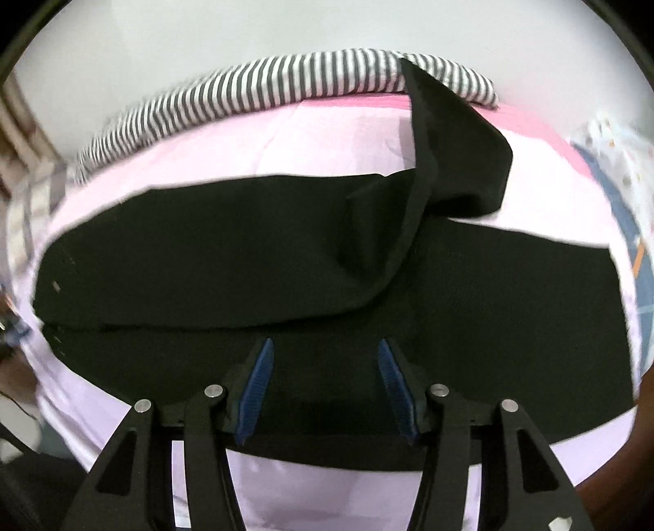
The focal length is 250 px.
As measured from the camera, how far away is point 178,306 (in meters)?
0.16

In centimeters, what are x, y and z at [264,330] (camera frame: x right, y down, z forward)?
(-4.1, 3.5, 16.3)

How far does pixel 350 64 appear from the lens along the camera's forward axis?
28.8 centimetres

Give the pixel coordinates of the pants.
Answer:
(229, 261)

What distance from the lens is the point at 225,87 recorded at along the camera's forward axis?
30.2 cm

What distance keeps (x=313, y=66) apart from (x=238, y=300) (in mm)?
374

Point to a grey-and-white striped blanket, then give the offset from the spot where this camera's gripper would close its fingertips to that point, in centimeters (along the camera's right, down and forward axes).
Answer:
(285, 82), offset (-6.5, -34.6, 17.7)

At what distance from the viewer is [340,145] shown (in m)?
0.26

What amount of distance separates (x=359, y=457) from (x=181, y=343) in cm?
14.2

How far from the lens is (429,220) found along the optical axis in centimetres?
19.3

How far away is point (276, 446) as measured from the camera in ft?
0.42

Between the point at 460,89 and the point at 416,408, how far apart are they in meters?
0.46

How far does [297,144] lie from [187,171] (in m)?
0.16

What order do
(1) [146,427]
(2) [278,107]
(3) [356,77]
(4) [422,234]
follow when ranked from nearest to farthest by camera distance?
1. (1) [146,427]
2. (4) [422,234]
3. (3) [356,77]
4. (2) [278,107]

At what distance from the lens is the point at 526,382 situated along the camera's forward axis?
0.404 feet

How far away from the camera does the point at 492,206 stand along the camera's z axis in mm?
191

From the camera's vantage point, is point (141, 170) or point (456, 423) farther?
point (141, 170)

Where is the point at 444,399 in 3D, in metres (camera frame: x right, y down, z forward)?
(0.039, 0.040, 0.070)

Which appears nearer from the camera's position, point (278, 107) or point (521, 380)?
point (521, 380)
